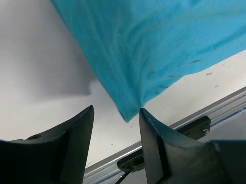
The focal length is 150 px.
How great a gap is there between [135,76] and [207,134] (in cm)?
25.9

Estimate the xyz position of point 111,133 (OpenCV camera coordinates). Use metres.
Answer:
(-0.017, 0.061, 0.226)

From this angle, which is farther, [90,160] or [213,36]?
[90,160]

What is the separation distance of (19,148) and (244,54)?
0.261 meters

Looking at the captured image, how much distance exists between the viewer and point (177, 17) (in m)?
0.133

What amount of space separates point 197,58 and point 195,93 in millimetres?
71

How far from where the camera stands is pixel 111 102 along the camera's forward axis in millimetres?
182

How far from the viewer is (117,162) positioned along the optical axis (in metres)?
0.293

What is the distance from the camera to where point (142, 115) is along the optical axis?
133 mm

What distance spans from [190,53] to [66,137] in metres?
0.151

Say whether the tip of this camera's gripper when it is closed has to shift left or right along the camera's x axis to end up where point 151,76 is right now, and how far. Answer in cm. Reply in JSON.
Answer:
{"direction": "right", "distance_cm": 3.9}

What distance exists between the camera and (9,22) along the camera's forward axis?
0.099m

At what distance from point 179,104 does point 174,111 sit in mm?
17

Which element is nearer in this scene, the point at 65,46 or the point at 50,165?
the point at 50,165

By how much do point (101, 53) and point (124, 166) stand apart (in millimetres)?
250

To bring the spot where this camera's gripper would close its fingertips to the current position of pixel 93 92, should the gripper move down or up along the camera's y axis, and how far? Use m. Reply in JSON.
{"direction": "up", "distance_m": 0.019}

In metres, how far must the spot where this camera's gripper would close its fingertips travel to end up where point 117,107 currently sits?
0.027

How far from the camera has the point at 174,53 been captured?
6.20 inches

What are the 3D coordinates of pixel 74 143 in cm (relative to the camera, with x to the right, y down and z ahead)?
(-2.9, 3.1, 9.2)

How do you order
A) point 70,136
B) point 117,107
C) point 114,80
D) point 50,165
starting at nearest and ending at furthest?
point 50,165
point 70,136
point 114,80
point 117,107

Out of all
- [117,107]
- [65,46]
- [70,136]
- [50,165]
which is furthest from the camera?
[117,107]

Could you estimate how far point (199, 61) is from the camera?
0.576 feet

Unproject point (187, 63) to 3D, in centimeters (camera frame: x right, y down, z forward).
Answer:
(7.5, -3.5, 17.2)

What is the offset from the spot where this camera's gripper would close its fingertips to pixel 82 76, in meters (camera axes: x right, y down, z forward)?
(-0.032, -0.034, -0.005)

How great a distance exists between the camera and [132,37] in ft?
0.435

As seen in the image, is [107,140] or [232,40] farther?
[107,140]

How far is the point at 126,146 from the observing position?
0.271 meters
